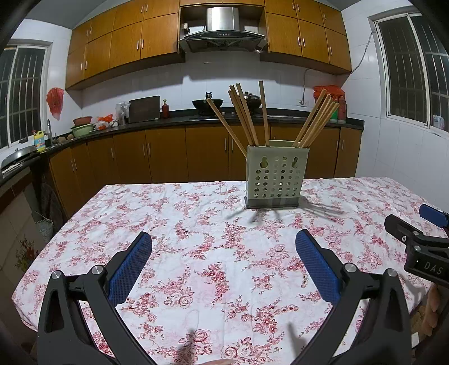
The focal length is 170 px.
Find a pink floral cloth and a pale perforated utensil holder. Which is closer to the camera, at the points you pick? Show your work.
Pink floral cloth: pixel (223, 287), depth ≈ 19.9 cm
Pale perforated utensil holder: pixel (276, 168), depth ≈ 34.1 cm
Depths: 19.9 < 34.1
Closer: pink floral cloth
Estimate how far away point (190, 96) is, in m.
1.786
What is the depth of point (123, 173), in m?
1.532
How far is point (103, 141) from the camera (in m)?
1.389
